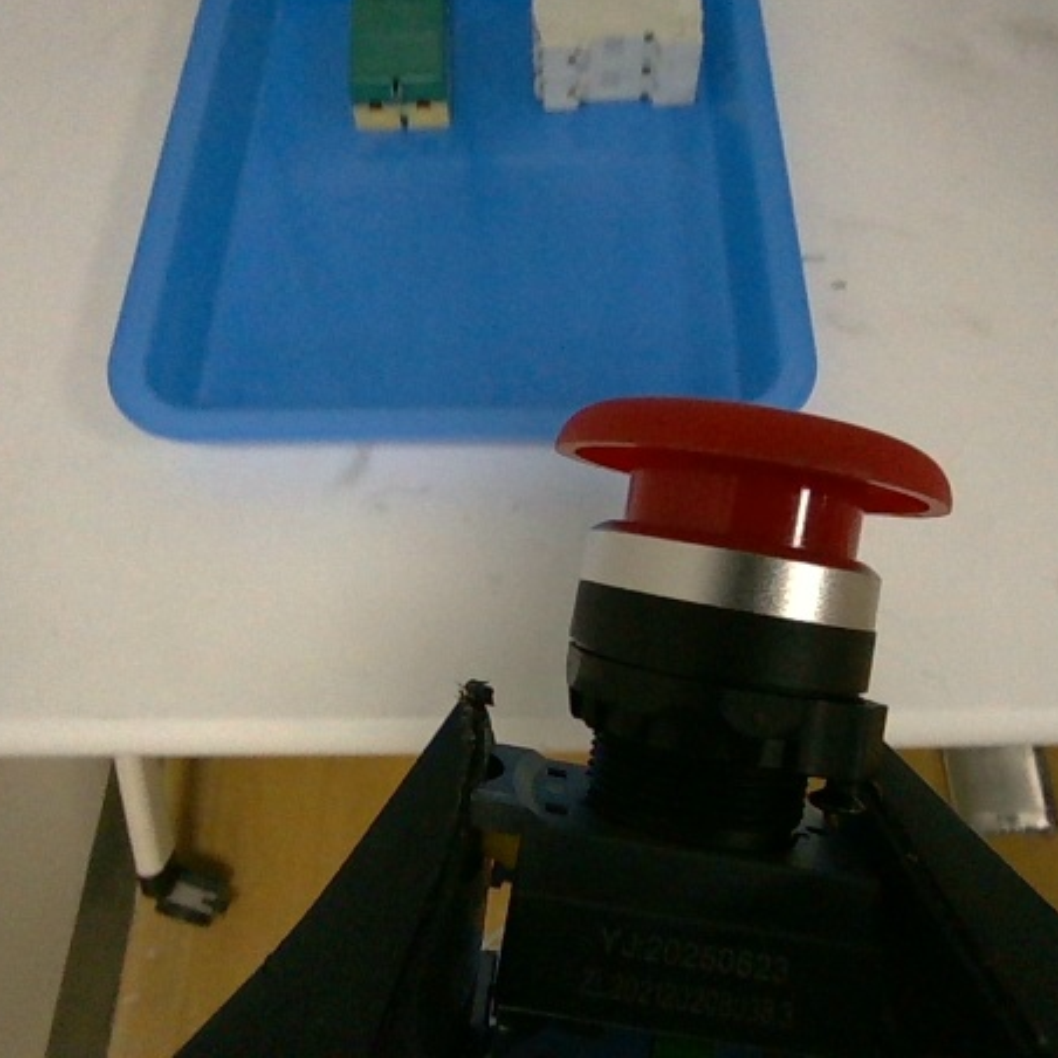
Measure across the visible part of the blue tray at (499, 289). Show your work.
Physical span: about 25.1 cm
Opposite edges: (155, 188), (789, 188)
Apparent span = 789 - 155 = 634 px
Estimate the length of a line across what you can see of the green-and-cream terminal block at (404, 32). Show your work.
Physical span: about 4.3 cm
Opposite edges: (349, 32), (448, 32)
Apparent span = 448 - 349 = 99 px
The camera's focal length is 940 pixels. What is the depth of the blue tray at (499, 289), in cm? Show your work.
Distance from the camera = focal length * physical span / apparent span = 940 * 25.1 / 634 = 37.2 cm
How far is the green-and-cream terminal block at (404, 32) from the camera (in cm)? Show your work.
Distance from the camera = focal length * physical span / apparent span = 940 * 4.3 / 99 = 40.8 cm
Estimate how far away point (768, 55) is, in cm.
40.8
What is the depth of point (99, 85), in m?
0.44
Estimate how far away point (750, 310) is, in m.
0.36
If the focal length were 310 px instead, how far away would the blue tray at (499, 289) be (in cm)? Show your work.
Distance from the camera = focal length * physical span / apparent span = 310 * 25.1 / 634 = 12.3 cm
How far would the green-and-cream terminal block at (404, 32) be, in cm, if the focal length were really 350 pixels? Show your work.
Distance from the camera = focal length * physical span / apparent span = 350 * 4.3 / 99 = 15.2 cm
